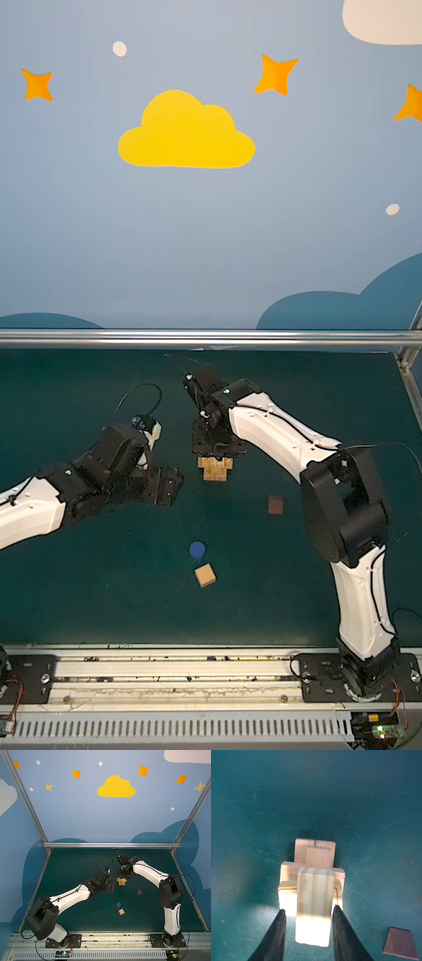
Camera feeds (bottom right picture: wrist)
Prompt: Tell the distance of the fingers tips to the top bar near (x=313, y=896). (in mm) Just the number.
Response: 21

